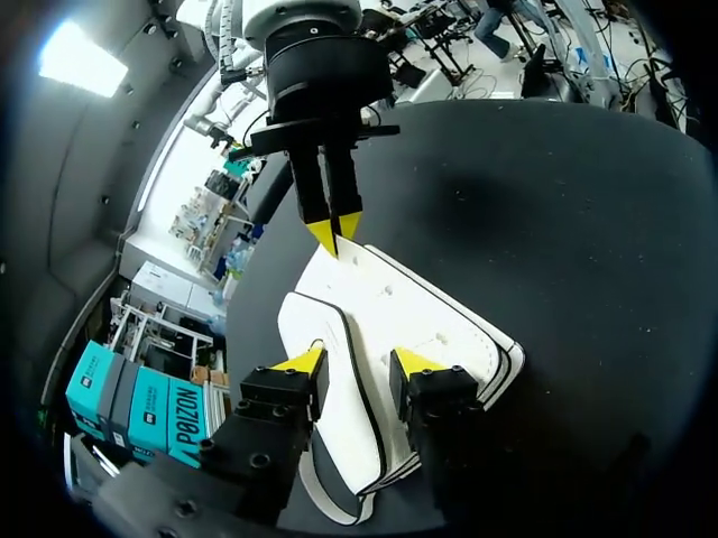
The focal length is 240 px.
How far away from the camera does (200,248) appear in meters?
4.25

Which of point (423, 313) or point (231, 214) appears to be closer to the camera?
point (423, 313)

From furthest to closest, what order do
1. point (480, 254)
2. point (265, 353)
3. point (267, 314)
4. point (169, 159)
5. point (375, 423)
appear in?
point (169, 159) > point (267, 314) > point (265, 353) > point (480, 254) > point (375, 423)

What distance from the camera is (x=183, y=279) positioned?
3798 mm

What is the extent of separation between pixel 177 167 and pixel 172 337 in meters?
3.37

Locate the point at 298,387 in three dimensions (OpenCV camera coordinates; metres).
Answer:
(-0.021, 0.043, 0.076)

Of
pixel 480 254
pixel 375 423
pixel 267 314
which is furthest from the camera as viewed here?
pixel 267 314

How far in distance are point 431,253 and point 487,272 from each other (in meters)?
0.06

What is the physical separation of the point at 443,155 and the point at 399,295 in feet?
0.60

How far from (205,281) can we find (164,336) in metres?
1.58

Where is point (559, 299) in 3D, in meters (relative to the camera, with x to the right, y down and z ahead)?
(0.121, 0.020, 0.105)

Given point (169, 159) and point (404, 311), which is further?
point (169, 159)

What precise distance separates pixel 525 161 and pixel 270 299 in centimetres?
43.5

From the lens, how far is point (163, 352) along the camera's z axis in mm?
2313

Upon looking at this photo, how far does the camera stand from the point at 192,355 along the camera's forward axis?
2.67m

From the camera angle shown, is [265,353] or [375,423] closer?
[375,423]

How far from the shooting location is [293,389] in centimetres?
7.4

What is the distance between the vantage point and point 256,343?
402 millimetres

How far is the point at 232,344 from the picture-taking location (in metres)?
0.52

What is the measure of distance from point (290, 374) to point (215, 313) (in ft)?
14.41

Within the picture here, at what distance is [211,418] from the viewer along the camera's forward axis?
2.008 ft

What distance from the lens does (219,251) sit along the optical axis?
4.20 metres

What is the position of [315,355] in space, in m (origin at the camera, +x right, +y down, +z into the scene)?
(-0.021, 0.044, 0.110)
